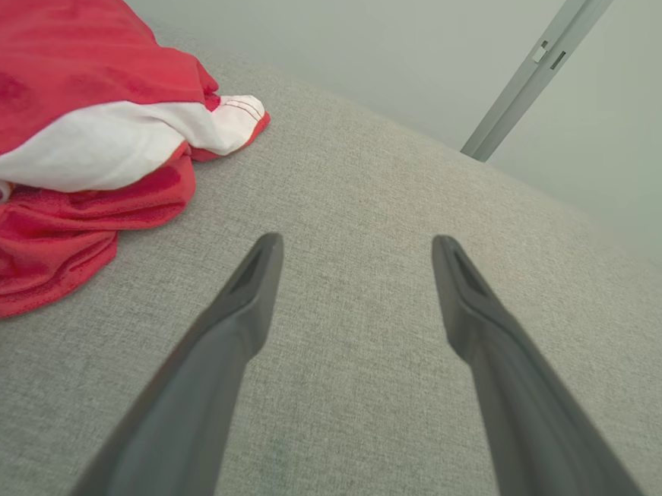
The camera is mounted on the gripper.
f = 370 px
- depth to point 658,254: 503 mm
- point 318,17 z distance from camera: 644 mm
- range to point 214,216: 227 mm
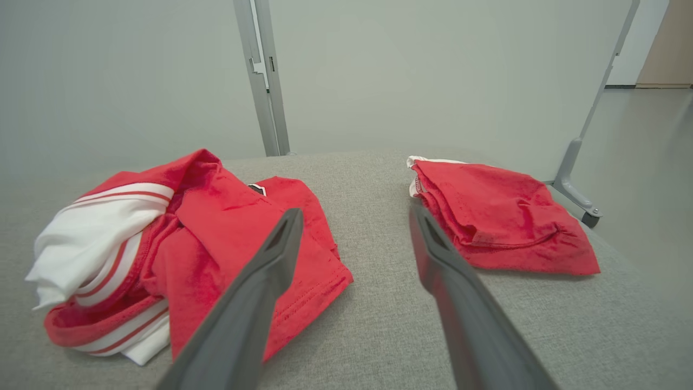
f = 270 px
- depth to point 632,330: 205 mm
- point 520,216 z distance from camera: 257 mm
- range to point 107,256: 181 mm
